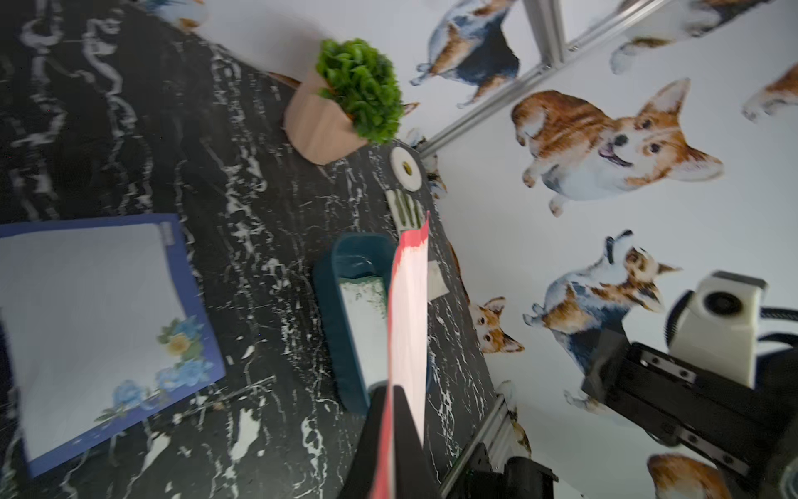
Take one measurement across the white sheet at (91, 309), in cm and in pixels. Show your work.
Physical span: about 13.8 cm
Edge pixels: (76, 229), (110, 407)
Span in pixels = sqrt((110 - 76)^2 + (407 - 229)^2) = 181 px
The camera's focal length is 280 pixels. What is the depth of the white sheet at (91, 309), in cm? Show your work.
Distance from the camera = focal length * physical span / span in pixels = 280 * 13.8 / 181 = 21.3 cm
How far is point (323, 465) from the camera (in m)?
0.332
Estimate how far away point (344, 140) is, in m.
0.427
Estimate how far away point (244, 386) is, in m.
0.293
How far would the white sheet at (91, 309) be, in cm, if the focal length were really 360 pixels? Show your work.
Distance from the camera = focal length * physical span / span in pixels = 360 * 13.8 / 181 = 27.4 cm
